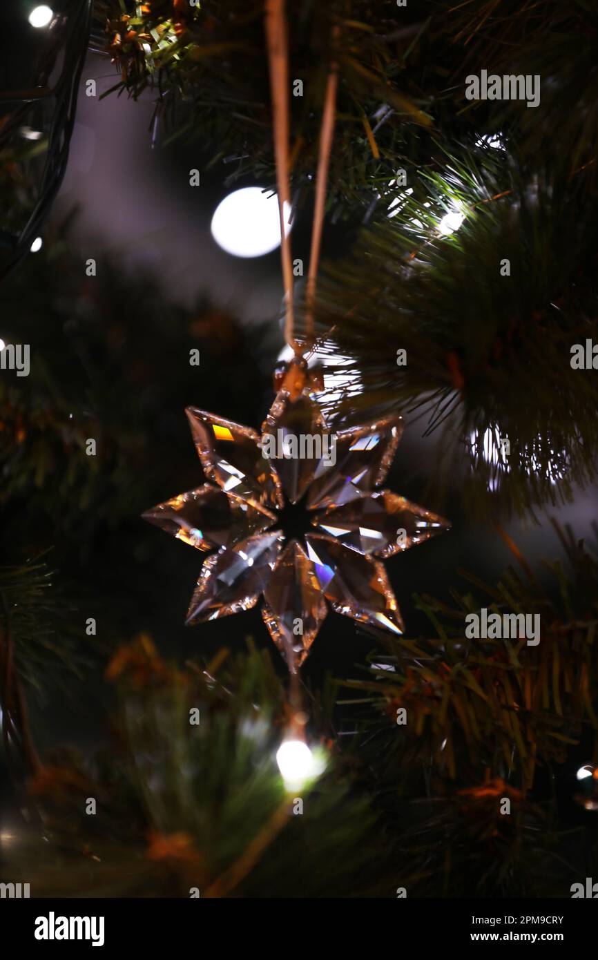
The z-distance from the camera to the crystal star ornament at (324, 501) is 22.1 cm.
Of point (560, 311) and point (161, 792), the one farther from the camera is point (560, 311).
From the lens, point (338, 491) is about 22.2 cm away.
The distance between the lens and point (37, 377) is 24.4 cm.
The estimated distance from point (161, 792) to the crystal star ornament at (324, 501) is 8.4 cm.
